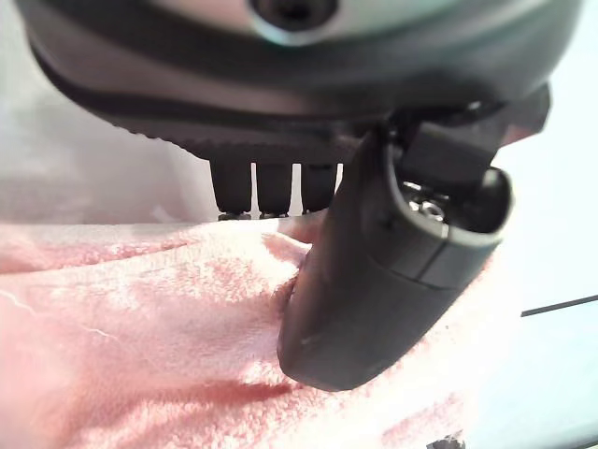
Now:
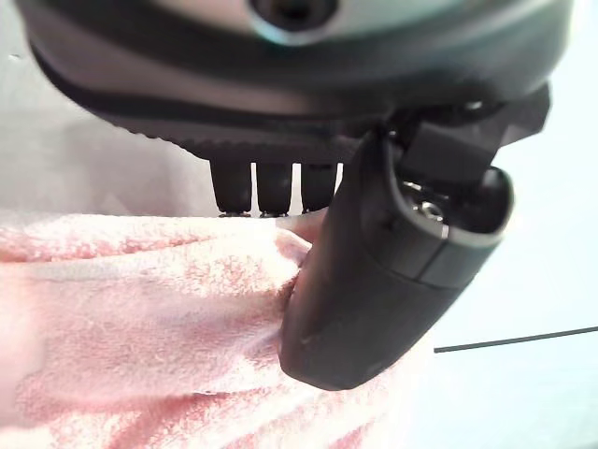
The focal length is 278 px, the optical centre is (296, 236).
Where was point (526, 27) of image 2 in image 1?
on the gripper
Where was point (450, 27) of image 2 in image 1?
on the gripper
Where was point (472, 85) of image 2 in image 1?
on the gripper
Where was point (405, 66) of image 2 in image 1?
on the gripper
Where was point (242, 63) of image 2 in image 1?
on the gripper
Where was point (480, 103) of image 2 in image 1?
on the gripper
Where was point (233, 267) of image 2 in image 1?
moved
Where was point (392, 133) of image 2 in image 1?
on the gripper
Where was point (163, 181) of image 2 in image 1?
moved
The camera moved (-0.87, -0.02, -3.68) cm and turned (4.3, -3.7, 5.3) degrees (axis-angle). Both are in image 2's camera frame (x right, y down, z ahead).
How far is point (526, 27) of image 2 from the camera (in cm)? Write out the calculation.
Same point in image 1: it moves with the camera, so can't triangulate
Depth ≈ 4.2 cm
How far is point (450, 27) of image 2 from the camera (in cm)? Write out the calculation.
Same point in image 1: it moves with the camera, so can't triangulate
Depth ≈ 4.0 cm
